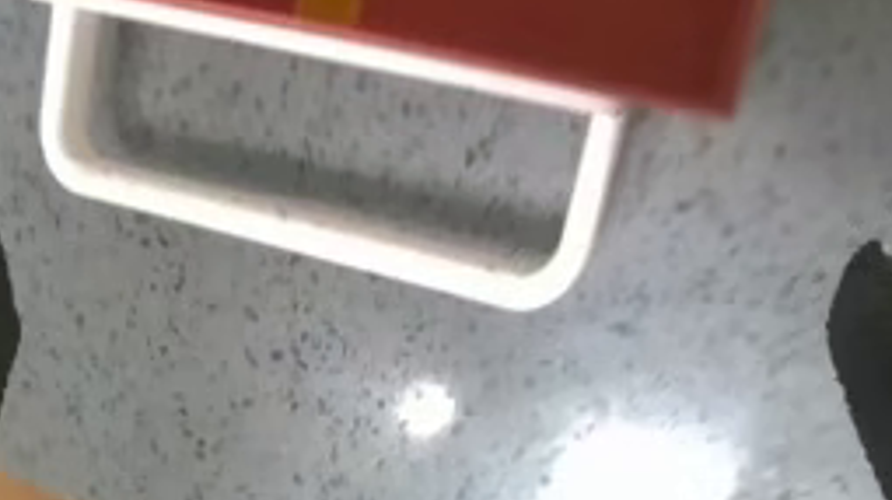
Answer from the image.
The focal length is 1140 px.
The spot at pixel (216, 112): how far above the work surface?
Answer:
0 millimeters
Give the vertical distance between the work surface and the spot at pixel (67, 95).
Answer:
31 millimeters
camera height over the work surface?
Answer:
298 millimeters
